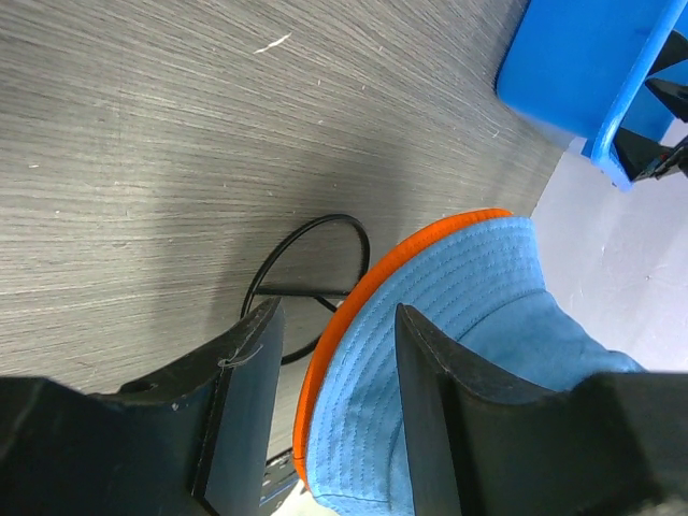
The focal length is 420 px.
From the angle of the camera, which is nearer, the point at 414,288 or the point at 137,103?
the point at 137,103

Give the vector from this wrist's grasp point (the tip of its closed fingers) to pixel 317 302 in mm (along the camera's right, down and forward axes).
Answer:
(-21, 21, 221)

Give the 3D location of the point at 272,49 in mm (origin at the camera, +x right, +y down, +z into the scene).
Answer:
(-38, -111, 221)

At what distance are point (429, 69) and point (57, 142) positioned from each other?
0.871 feet

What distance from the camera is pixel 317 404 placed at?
233mm

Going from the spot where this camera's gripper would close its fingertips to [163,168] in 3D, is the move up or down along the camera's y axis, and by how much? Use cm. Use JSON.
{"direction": "up", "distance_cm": 6.2}

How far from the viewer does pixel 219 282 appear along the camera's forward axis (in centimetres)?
27.2

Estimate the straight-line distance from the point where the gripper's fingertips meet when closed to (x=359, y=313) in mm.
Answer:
87

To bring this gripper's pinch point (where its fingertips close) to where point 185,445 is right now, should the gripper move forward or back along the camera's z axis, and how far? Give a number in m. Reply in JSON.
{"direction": "back", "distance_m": 0.092}

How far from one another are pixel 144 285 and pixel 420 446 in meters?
0.185

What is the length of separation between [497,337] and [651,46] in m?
0.265

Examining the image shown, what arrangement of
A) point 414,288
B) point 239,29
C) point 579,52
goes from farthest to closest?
point 579,52, point 414,288, point 239,29

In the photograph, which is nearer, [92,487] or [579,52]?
[92,487]

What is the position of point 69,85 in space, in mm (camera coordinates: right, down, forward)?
(-108, -68, 162)

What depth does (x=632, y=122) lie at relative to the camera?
0.628 m

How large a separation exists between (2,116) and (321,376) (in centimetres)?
18.4

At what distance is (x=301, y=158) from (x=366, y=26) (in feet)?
0.299

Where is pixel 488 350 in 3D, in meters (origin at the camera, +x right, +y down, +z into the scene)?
(0.077, 0.049, 0.225)

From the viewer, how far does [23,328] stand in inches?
7.57

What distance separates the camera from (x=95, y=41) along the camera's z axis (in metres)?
0.162

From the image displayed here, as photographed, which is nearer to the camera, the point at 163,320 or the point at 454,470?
the point at 454,470

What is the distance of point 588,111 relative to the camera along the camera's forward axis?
364mm

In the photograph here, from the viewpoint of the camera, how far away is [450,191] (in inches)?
18.33

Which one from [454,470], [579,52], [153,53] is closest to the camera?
[454,470]

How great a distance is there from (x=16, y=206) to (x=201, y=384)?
5.84 inches

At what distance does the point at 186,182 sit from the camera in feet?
0.723

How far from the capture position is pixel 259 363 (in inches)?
4.18
